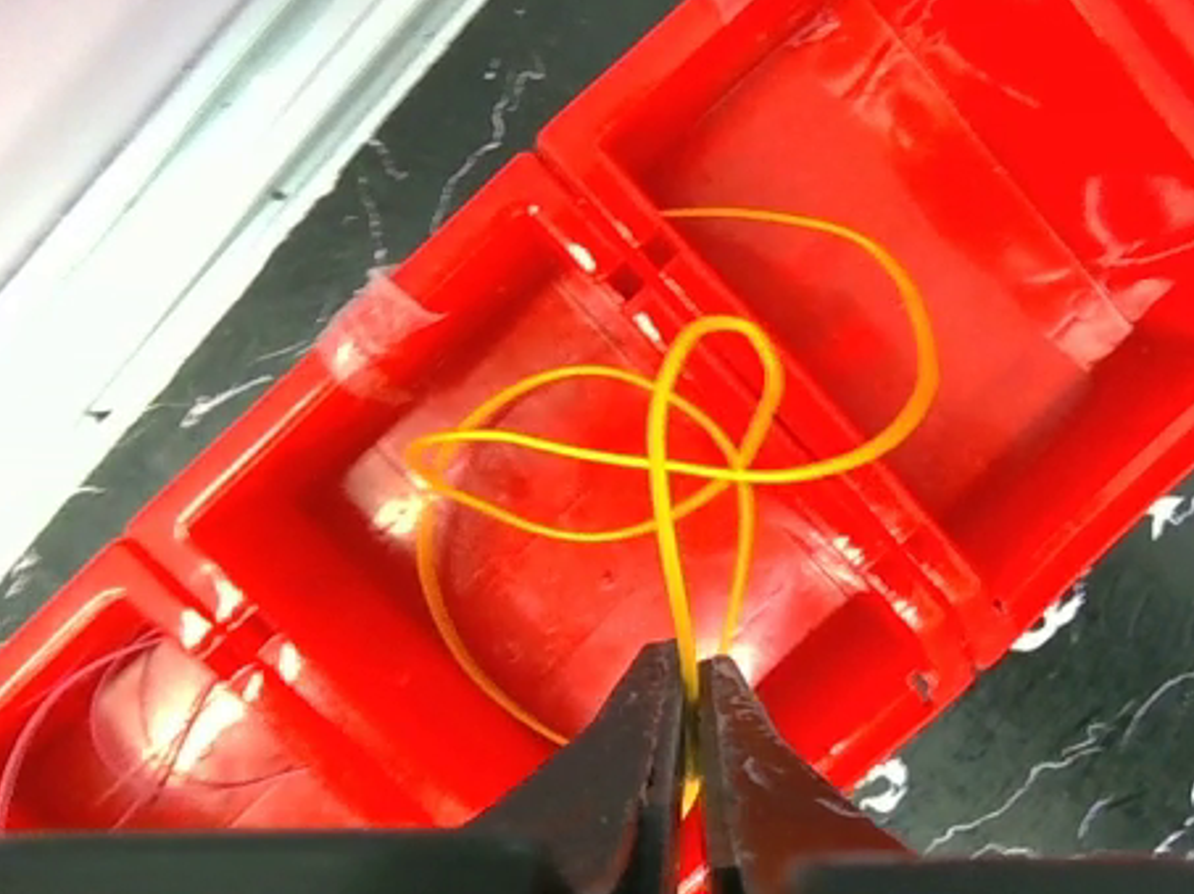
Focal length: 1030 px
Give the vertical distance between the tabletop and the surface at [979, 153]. 0.0cm
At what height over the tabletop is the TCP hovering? 16.4cm
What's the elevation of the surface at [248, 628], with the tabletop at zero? 8.1cm
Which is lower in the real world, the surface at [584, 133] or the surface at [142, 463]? the surface at [142, 463]
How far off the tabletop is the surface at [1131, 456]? 4.4cm
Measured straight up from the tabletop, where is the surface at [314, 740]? 8.1cm
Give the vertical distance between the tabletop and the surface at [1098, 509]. 4.5cm
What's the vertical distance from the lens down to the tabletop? 30.9cm
